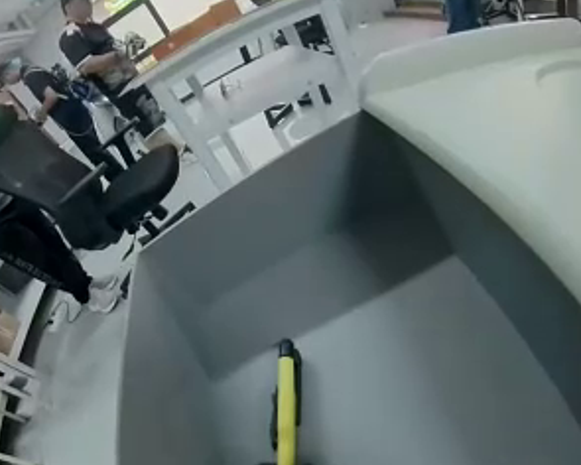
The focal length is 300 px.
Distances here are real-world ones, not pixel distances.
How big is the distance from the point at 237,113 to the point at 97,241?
80.3cm

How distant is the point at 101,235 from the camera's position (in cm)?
115.3

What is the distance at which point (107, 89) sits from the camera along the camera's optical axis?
2031mm

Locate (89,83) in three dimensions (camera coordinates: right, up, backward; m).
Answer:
(-1.439, 1.179, -1.950)

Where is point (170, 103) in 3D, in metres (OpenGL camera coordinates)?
(-0.326, 0.371, -0.805)

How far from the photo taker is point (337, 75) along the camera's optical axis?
2.898ft

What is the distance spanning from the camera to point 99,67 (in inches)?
74.95

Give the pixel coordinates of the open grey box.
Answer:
(436, 357)

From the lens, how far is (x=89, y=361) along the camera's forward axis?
4.332 feet

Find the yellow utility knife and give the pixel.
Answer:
(284, 456)

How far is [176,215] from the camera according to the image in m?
1.851

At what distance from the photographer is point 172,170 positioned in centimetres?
121.3

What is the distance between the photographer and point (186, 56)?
0.739 m
